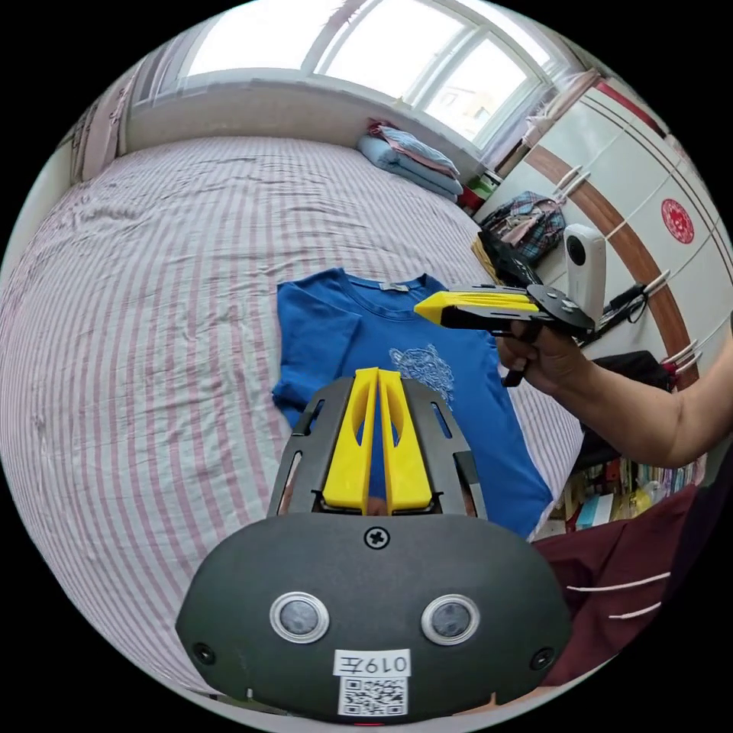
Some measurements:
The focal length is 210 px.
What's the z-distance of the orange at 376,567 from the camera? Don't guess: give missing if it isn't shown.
missing
